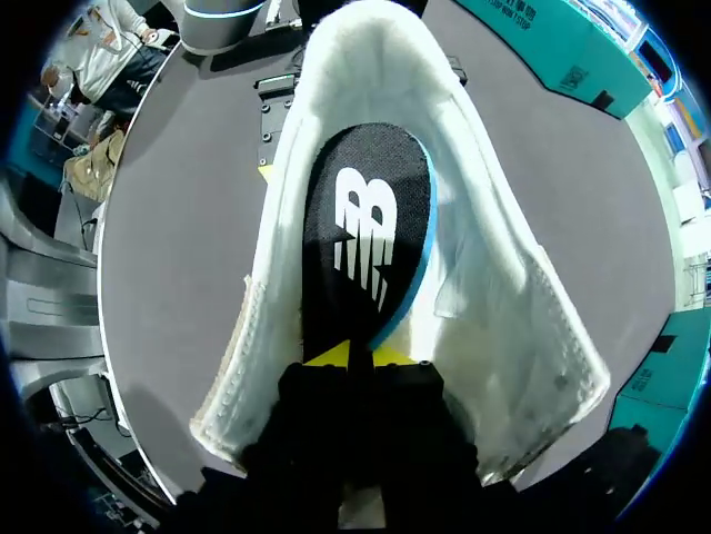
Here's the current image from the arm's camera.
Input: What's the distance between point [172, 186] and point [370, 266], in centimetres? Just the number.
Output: 21.2
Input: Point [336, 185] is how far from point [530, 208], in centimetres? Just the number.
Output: 15.2
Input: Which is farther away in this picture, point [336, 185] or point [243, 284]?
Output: point [243, 284]
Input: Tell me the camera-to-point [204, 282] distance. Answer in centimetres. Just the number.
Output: 15.2
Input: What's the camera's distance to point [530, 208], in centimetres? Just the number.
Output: 15.0
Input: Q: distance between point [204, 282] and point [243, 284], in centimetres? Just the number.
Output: 3.8
